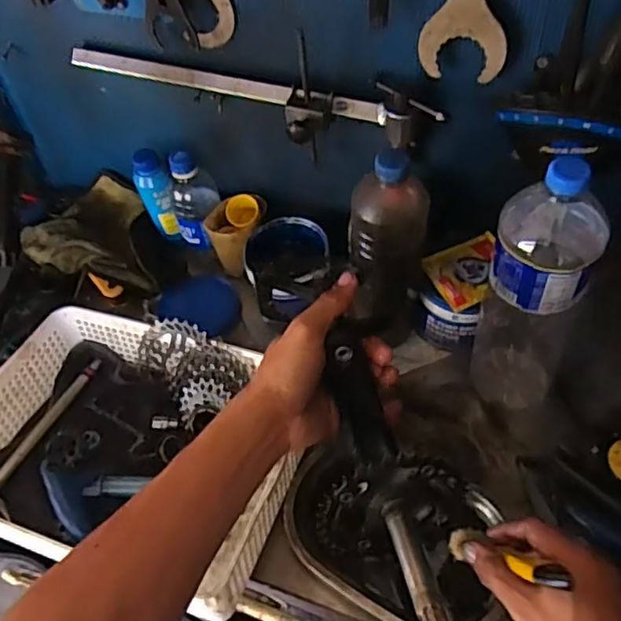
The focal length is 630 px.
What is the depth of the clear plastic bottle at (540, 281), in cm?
59.6
